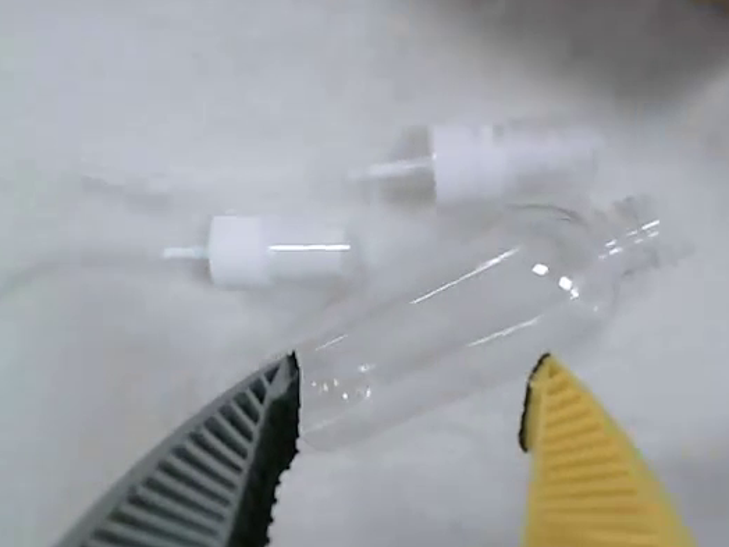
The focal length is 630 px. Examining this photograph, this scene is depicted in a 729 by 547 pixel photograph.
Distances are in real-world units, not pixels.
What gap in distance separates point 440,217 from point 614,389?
0.079 metres

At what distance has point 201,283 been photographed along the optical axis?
8.35 inches

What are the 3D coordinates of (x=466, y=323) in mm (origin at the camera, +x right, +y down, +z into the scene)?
(33, 16, 204)

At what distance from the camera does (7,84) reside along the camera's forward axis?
0.655 ft

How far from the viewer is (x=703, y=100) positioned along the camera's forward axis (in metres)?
0.175

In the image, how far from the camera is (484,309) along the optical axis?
0.201 meters

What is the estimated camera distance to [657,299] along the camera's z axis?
0.193m

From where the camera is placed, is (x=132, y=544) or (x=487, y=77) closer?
(x=132, y=544)

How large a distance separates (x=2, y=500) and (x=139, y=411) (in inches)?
3.27

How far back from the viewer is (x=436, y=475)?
223mm

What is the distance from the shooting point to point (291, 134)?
192 millimetres

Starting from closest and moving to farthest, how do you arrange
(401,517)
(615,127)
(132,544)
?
1. (132,544)
2. (615,127)
3. (401,517)

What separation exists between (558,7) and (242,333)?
139mm

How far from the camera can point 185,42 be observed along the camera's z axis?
188mm

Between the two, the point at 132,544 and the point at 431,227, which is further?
the point at 431,227

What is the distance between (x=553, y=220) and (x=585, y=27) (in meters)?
0.054

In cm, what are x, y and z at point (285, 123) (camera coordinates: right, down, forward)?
(-2.4, -4.6, 19.2)
